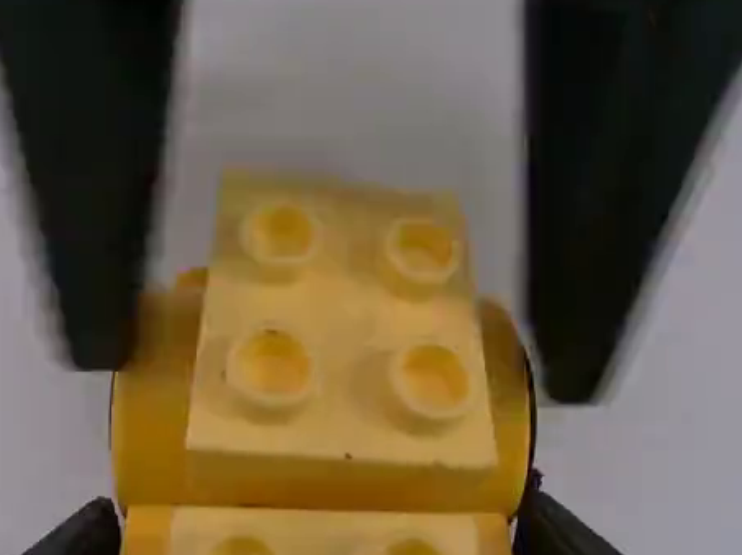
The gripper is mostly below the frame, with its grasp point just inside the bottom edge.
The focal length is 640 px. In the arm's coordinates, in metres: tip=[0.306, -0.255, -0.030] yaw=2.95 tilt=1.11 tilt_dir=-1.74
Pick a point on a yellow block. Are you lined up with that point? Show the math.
Yellow block: at (339, 359)
Spot straight below the gripper: (318, 531)
Offset right in the picture ≈ 0.004 m
Offset up in the picture ≈ 0.007 m
Picture right, in the arm's axes = (cos(yaw), sin(yaw)) = (cos(2.95), sin(2.95)) = (-0.982, 0.190)
Picture up, in the arm's axes = (-sin(yaw), cos(yaw)) = (-0.190, -0.982)
Move = offset right × picture right + offset up × picture up = 0.004 × (-0.982, 0.190) + 0.007 × (-0.190, -0.982) = (-0.005, -0.006) m
Goal = tip + move = (0.306, -0.255) + (-0.005, -0.006) = (0.301, -0.261) m
Length of the move = √((-0.005)² + (-0.006)²) = 0.008 m
Lined up (within 0.02 m)? 0.008 < 0.02, so yes
